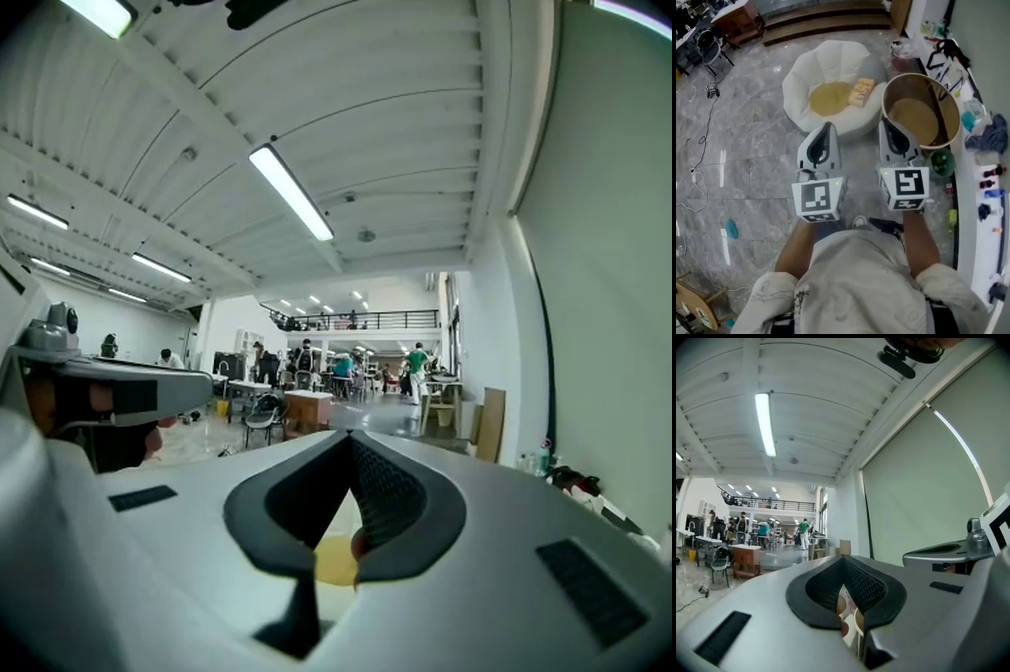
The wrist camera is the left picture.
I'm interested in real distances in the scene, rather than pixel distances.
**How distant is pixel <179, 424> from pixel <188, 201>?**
3.19 meters

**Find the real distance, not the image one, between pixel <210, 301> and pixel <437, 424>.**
5.42 meters

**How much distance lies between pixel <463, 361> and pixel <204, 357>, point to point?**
5.35 meters

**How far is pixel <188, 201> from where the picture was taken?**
1.76 meters

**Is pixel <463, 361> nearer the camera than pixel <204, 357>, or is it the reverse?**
pixel <463, 361>

